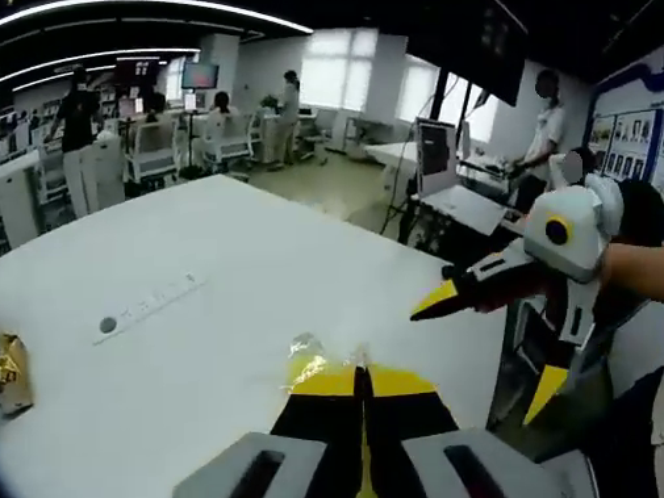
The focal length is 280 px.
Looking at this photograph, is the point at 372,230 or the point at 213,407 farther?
the point at 372,230

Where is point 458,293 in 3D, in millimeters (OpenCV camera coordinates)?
(111, 41, 228)

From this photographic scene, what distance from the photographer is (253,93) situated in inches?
222.45

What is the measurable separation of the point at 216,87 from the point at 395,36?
3.225 meters

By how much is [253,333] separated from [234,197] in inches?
24.79

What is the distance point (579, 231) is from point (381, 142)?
4.880 meters

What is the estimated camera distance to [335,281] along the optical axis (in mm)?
603

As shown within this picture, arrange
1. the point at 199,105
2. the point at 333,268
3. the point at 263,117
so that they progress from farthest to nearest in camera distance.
the point at 263,117
the point at 199,105
the point at 333,268

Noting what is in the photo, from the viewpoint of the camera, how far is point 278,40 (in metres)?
4.895

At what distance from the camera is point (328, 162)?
4803 millimetres

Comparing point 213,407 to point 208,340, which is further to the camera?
point 208,340

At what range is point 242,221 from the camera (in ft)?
2.614

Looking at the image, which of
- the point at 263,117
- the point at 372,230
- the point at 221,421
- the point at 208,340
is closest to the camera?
the point at 221,421

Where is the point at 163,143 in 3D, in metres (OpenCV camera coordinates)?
(-1.679, -0.988, 2.228)

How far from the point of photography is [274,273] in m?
0.603

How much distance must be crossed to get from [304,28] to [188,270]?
5.788 metres

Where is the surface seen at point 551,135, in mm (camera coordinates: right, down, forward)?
(1631, -844, 1479)

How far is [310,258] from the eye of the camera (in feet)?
2.205

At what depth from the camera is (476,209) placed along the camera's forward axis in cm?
82.9

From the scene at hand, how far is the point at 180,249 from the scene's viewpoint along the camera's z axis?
0.633 m

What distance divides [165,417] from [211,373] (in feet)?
0.351

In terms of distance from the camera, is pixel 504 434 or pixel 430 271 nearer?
pixel 430 271

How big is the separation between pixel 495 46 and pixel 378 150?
5.104 ft
